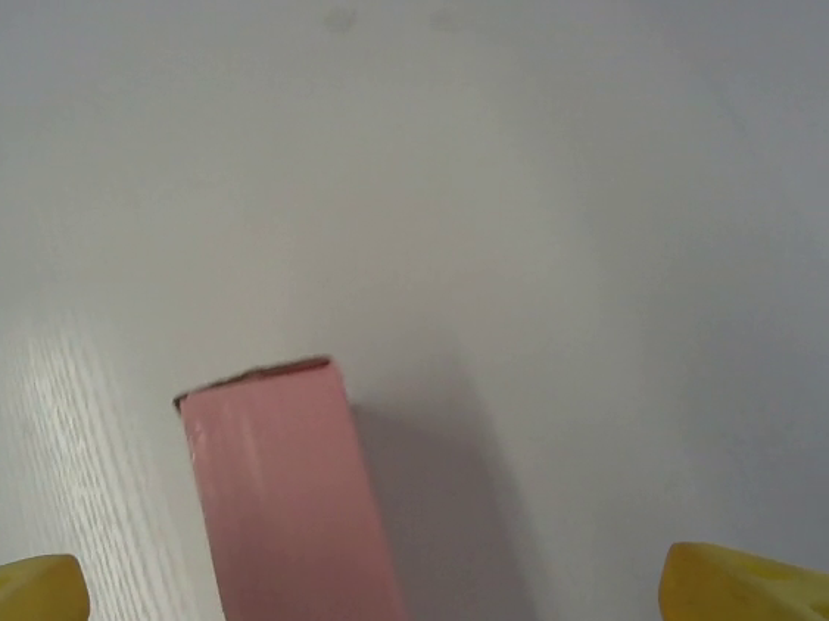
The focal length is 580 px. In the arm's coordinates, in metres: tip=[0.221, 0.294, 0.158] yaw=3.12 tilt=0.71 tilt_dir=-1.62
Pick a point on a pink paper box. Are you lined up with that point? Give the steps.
Pink paper box: pixel (287, 426)
Going straight down, the gripper lands at: (356, 531)
Error right in the picture: about -0.018 m
Error up in the picture: about 0.029 m
Picture right, in the arm's axes = (cos(yaw), sin(yaw)) = (cos(3.12), sin(3.12)) = (-1.000, 0.022)
Picture up, in the arm's axes = (-sin(yaw), cos(yaw)) = (-0.022, -1.000)
Move = error right * picture right + error up * picture up = -0.018 * (-1.000, 0.022) + 0.029 * (-0.022, -1.000) = (0.017, -0.029) m
Target = tip + move = (0.221, 0.294) + (0.017, -0.029) = (0.238, 0.265) m
Length of the move = sqrt(0.017^2 + (-0.029)^2) = 0.034 m
Lined up (within 0.02 m)? 0.034 >= 0.02, so no
